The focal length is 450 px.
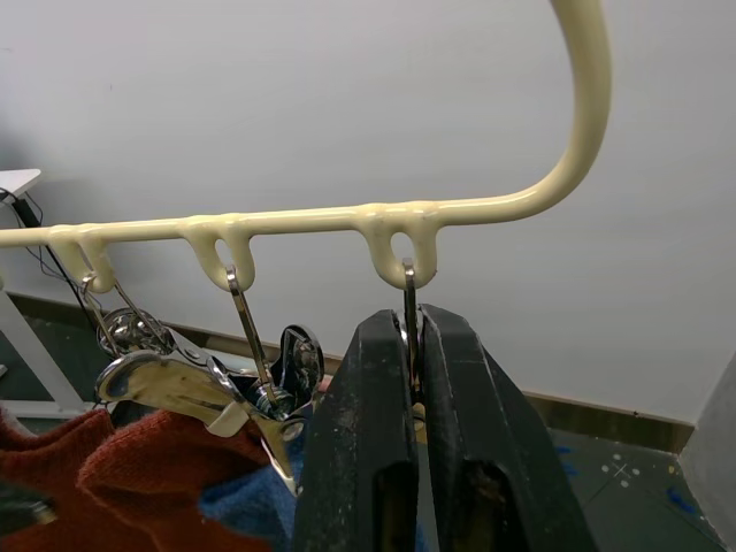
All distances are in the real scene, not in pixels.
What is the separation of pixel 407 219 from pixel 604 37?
45 mm

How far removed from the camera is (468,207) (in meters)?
0.091

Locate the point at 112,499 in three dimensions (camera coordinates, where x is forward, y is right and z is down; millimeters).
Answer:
(126, -74, 64)

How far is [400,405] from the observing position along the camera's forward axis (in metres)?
0.067

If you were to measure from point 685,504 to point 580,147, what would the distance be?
114.8 centimetres

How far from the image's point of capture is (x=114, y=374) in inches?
4.14

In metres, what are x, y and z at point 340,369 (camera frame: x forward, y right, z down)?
(0.078, -0.005, 0.017)

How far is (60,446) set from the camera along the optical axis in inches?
6.38

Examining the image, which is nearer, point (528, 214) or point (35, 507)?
point (528, 214)

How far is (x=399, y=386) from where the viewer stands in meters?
0.070

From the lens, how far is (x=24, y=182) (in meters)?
0.859

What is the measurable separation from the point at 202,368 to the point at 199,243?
0.103 feet

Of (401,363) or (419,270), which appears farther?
(419,270)

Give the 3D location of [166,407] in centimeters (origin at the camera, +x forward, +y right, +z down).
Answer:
(11.3, -5.2, 3.4)

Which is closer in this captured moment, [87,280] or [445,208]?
[445,208]

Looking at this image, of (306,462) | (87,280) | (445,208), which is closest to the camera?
(306,462)

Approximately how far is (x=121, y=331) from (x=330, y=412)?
0.066 metres

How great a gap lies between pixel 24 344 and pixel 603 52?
117.8cm

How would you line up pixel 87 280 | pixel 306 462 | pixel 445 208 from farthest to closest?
pixel 87 280 > pixel 445 208 > pixel 306 462

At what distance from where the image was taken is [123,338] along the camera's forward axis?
106mm

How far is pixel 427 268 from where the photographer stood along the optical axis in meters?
0.097

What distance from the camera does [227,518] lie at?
0.425 ft

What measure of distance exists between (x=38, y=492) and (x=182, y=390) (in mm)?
90
